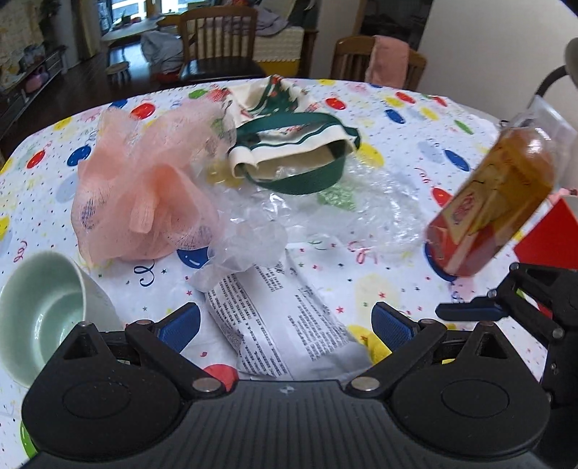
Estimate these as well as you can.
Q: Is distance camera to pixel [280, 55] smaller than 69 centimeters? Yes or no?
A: No
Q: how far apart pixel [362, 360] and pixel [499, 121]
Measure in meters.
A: Just about 0.794 meters.
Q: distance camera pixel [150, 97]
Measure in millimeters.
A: 352 millimeters from the camera.
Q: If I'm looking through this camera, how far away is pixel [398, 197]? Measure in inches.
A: Pixel [398, 197] sits about 10.4 inches away.
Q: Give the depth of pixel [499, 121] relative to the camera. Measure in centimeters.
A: Roughly 53.0 centimeters.
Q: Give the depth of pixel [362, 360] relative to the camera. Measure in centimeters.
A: Estimated at 13.8 centimeters.
